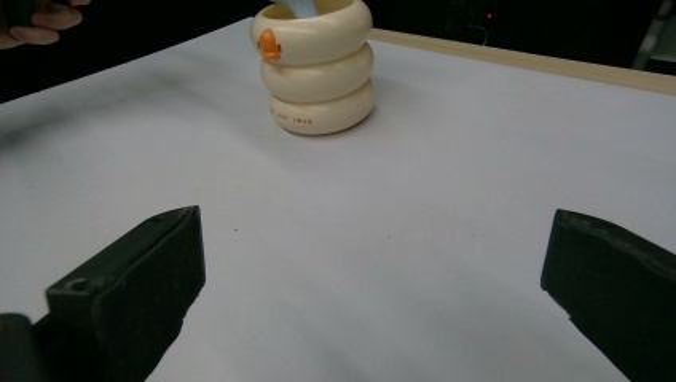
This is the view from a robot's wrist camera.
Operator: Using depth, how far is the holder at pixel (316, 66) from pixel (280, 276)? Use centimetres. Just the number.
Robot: 16.5
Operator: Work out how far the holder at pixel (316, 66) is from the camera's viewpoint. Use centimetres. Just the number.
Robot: 27.4
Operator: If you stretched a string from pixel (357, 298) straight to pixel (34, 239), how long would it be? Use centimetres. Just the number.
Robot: 25.3
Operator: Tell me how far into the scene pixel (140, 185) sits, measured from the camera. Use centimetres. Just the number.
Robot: 29.7
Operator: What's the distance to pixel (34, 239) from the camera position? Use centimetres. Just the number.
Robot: 26.2
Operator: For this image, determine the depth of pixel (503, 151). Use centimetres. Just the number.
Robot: 27.2
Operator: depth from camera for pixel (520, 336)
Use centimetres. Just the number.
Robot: 16.5
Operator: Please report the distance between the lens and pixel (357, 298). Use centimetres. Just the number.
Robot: 19.2
